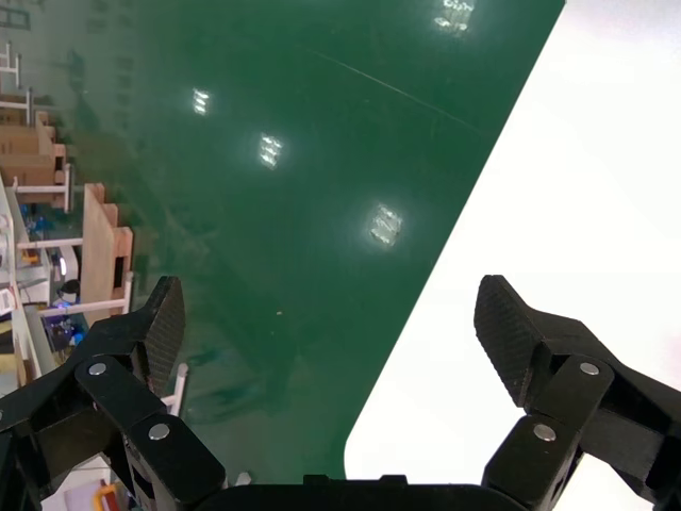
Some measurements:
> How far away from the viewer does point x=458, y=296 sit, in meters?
That's 0.316 m.
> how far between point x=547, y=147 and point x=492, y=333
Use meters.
0.161 m or so.
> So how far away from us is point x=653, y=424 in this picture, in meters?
About 0.101 m from the camera.
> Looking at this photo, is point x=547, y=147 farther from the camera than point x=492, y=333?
Yes.
